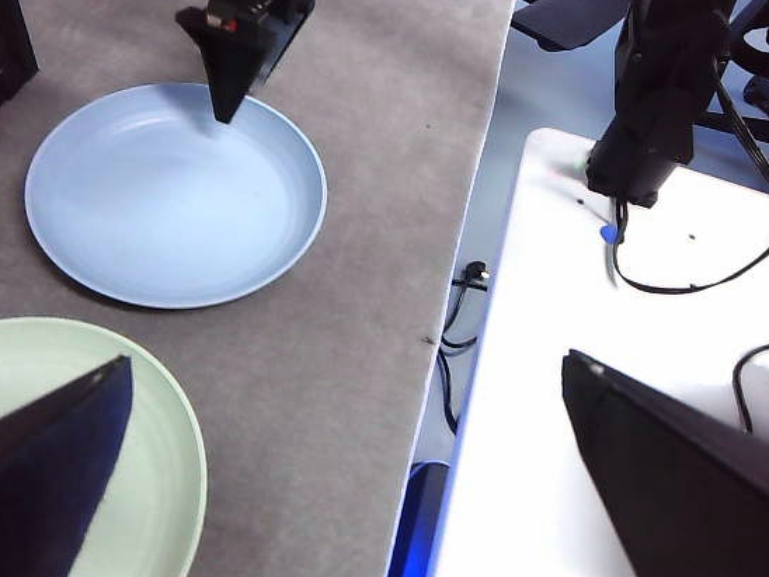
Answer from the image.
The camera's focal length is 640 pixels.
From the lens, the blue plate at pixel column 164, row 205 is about 45.6 cm away.
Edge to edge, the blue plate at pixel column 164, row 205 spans 20.2 cm.
